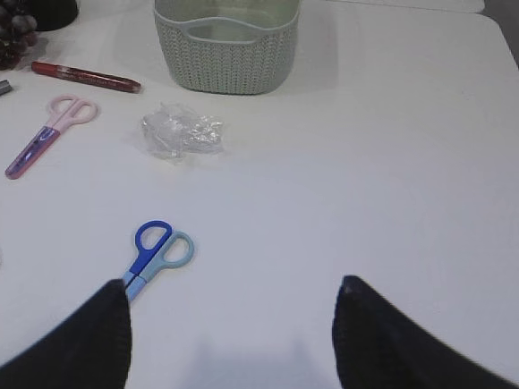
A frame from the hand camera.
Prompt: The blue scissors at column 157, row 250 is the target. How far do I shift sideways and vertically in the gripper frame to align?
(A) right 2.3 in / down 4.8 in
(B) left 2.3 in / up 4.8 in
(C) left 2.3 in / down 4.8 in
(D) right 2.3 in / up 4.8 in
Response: (C)

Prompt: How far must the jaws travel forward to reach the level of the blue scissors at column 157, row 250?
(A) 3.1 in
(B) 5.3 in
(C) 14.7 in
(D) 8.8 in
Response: (D)

